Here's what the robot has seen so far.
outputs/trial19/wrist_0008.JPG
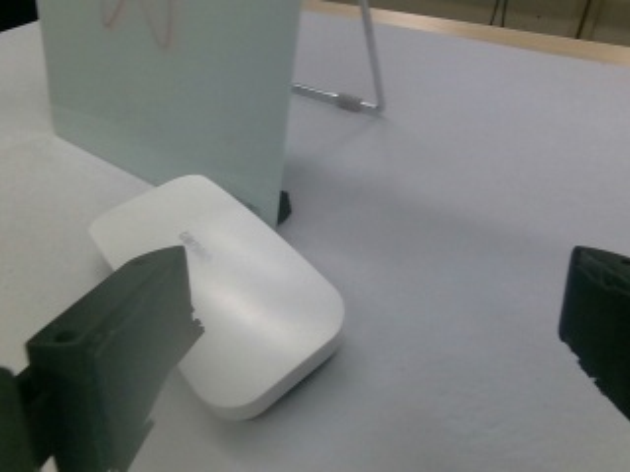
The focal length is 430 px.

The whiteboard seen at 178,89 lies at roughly 0.227 meters from the camera.
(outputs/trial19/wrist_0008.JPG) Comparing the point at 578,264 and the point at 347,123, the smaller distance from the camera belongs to the point at 578,264.
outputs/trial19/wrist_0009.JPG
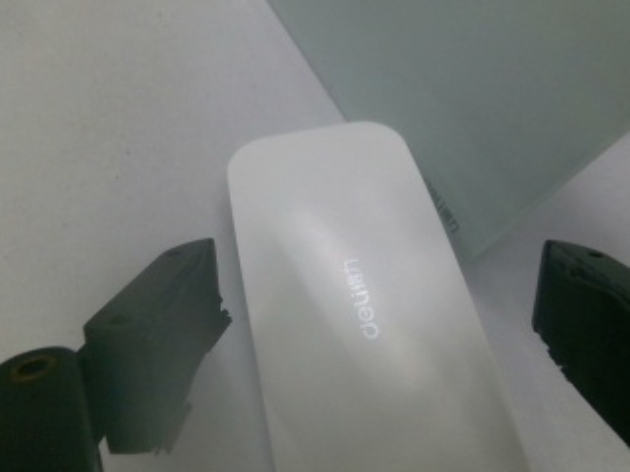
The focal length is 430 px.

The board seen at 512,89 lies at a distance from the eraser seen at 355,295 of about 0.071 meters.
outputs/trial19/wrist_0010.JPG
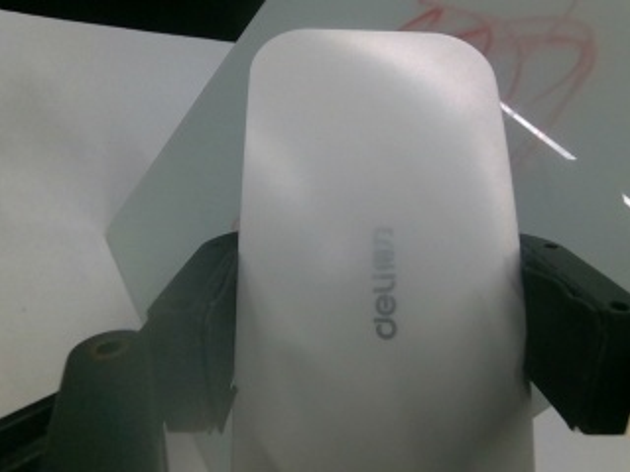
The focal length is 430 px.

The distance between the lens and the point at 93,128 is 0.352 meters.
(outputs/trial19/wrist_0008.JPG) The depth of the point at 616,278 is 0.074 meters.
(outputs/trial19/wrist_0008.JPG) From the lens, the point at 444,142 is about 0.276 meters away.
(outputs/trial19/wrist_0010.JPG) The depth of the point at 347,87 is 0.092 meters.
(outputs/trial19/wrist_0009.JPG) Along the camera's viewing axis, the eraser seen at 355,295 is 0.115 meters out.
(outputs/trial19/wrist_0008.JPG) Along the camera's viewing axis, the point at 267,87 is 0.192 meters out.
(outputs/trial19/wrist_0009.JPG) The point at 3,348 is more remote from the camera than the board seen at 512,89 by 0.026 meters.
